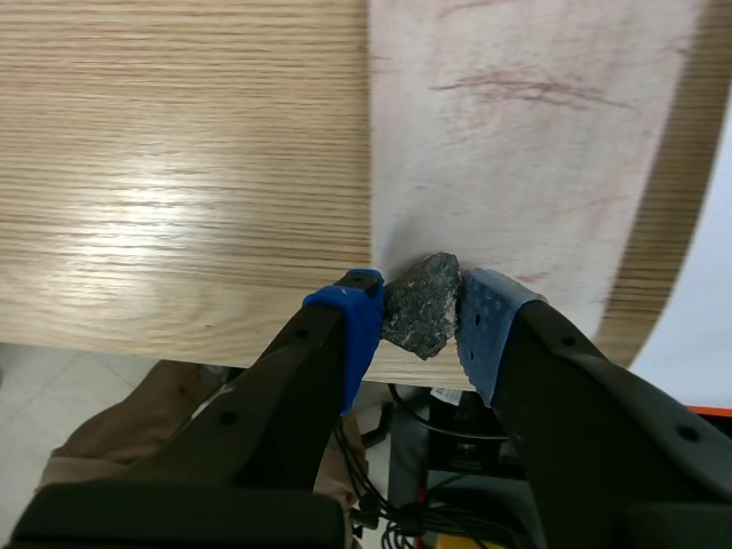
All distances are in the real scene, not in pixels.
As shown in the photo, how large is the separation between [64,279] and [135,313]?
0.086 feet

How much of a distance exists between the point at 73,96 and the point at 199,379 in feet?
2.300

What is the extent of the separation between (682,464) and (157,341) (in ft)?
0.524

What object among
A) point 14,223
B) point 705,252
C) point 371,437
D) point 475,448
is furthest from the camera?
point 371,437

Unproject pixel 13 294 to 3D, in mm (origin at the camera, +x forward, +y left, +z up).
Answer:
(162, 130, -4)

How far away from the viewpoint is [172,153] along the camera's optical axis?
126 mm

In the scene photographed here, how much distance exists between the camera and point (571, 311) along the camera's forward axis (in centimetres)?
12.5

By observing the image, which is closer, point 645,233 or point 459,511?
point 645,233

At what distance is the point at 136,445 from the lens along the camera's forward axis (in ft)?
2.031

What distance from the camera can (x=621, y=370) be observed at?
0.296ft

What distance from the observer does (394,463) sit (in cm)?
49.2

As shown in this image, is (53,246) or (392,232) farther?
(53,246)

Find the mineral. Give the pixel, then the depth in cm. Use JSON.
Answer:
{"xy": [422, 300], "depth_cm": 14.1}

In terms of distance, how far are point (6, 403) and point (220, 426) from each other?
1313 mm

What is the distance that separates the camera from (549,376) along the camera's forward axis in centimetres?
10.1

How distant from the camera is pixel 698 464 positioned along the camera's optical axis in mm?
67

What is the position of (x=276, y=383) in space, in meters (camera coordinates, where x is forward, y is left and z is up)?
(0.087, 0.018, -0.020)

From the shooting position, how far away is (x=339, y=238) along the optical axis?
5.27 inches
